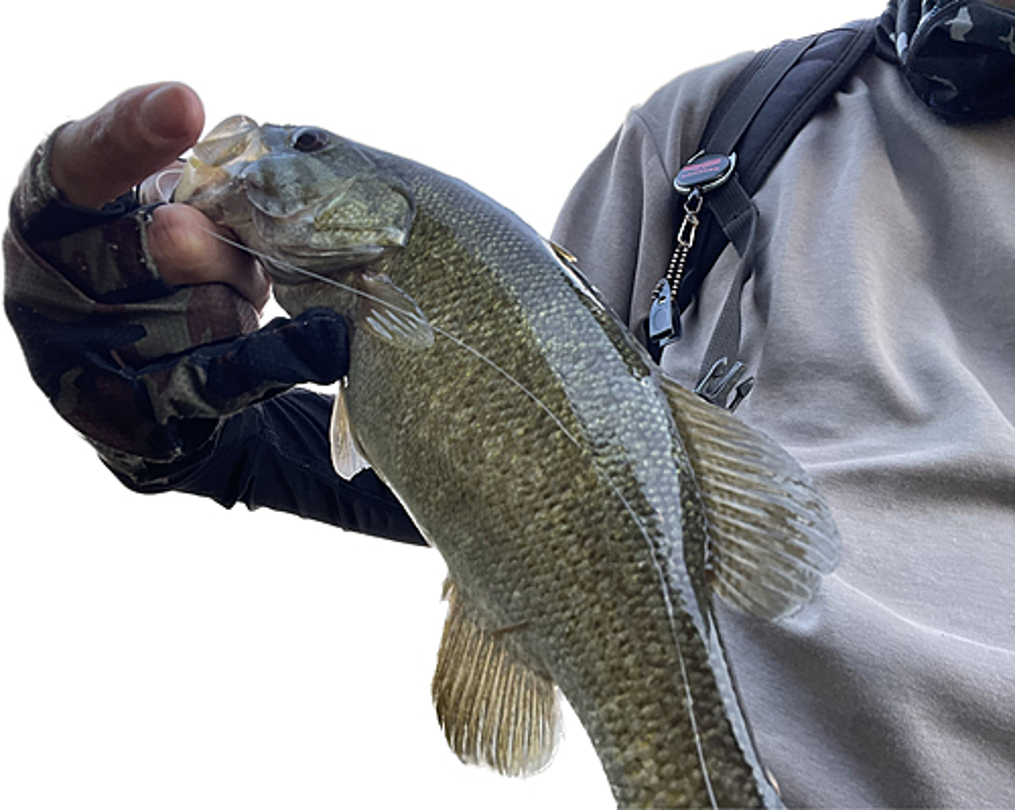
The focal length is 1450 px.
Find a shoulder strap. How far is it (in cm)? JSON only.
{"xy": [756, 155], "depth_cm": 90.2}
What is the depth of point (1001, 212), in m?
0.852
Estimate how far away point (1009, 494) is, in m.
0.753
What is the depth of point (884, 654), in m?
0.682
